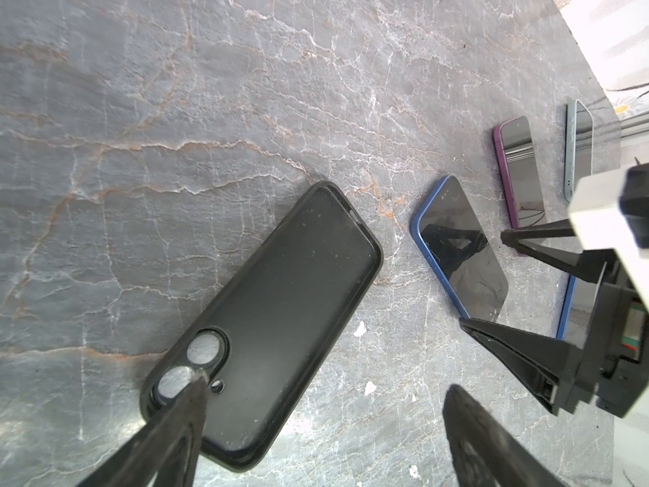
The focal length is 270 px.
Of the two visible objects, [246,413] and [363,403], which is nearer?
[246,413]

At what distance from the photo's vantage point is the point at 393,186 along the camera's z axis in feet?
0.714

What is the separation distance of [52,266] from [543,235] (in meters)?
0.326

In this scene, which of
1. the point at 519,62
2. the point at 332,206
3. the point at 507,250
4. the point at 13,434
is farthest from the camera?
the point at 519,62

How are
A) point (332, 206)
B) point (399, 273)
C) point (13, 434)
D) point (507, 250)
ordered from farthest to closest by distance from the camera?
point (507, 250) → point (399, 273) → point (332, 206) → point (13, 434)

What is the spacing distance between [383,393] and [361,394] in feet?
0.073

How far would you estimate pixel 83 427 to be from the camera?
0.384 ft

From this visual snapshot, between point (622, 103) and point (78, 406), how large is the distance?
3.178 ft

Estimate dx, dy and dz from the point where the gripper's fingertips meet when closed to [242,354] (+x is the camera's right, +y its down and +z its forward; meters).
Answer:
(-0.044, 0.007, 0.054)

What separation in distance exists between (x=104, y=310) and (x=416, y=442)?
23.4cm

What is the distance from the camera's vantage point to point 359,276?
19.3cm

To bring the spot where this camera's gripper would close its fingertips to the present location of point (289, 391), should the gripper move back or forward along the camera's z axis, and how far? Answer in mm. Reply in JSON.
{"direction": "forward", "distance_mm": 69}

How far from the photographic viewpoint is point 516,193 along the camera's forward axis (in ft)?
1.003

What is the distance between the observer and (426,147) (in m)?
0.240

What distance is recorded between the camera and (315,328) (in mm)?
173

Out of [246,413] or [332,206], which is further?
[332,206]

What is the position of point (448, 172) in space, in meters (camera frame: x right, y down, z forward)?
(0.117, -0.063, 0.255)

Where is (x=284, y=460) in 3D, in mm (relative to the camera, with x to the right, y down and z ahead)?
(-24, 121, 163)

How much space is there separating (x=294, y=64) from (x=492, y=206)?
246mm

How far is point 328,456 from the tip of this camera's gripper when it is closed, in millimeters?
116

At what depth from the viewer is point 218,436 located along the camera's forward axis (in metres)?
0.143

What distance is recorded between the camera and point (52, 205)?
0.373 ft

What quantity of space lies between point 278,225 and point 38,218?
103 millimetres

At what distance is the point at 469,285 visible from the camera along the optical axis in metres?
0.252

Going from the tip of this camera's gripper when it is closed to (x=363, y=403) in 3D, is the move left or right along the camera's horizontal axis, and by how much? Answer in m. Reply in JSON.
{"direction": "right", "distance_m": 0.028}

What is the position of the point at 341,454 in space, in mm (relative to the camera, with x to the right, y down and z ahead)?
(11, 132, 184)

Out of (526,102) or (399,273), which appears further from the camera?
(526,102)
